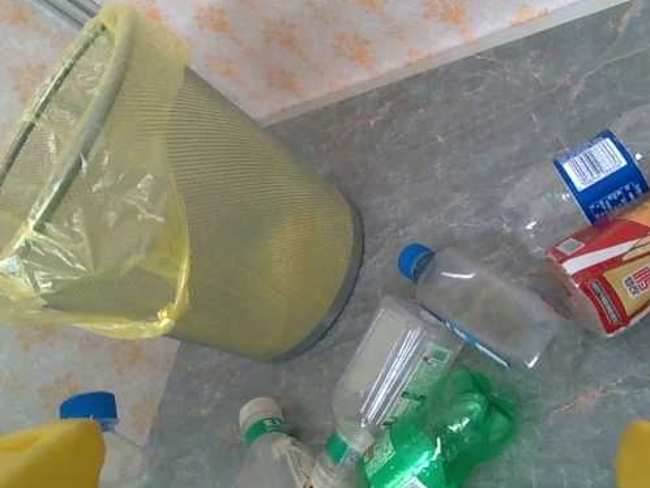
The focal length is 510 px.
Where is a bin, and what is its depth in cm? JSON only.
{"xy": [244, 244], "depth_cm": 42.1}
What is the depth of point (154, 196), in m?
0.342
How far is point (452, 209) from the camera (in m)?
0.473
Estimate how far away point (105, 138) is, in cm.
32.0
